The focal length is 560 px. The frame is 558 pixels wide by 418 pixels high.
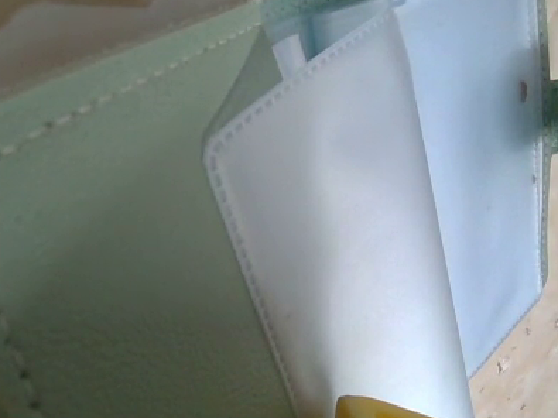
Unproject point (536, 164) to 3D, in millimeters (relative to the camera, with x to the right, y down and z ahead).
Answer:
(67, -12, 150)

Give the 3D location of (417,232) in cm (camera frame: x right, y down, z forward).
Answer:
(2.6, 0.4, 10.8)

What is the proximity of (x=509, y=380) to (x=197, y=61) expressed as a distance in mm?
161

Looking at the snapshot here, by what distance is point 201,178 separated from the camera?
68 mm

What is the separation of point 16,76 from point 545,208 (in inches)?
5.62

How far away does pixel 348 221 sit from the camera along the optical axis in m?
0.091

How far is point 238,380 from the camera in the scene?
0.241 feet

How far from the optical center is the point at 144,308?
0.061m

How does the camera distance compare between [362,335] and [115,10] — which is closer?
[115,10]

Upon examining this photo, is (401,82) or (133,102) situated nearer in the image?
(133,102)

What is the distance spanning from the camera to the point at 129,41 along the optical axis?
0.257ft

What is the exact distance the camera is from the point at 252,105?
0.242 feet

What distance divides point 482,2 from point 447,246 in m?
0.052

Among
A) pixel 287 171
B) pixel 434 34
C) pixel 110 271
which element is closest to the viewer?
pixel 110 271

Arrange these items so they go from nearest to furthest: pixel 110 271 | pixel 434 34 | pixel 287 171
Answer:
pixel 110 271 < pixel 287 171 < pixel 434 34

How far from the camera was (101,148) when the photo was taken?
0.057m

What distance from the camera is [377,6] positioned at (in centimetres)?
9.5

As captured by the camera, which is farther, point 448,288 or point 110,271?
point 448,288

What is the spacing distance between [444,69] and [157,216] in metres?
0.074

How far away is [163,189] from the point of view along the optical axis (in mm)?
63

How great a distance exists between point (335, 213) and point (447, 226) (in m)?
0.046

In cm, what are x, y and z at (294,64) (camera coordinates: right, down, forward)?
(0.2, -2.1, 8.1)
